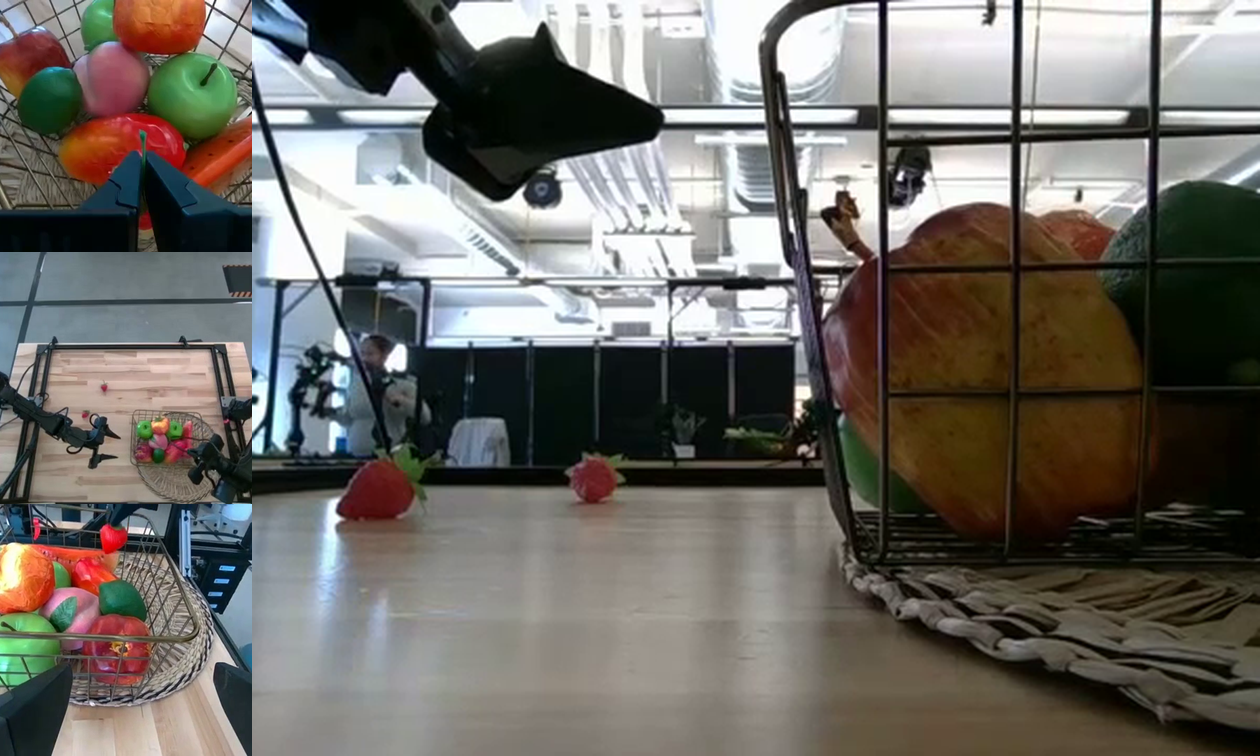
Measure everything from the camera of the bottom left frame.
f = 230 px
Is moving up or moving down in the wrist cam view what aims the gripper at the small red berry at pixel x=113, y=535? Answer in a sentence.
The answer is up.
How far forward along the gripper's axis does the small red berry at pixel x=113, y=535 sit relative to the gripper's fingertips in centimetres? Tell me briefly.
Something like 24.8 cm.
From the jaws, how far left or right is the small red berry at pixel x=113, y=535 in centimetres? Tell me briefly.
2.6 cm to the left, more or less.
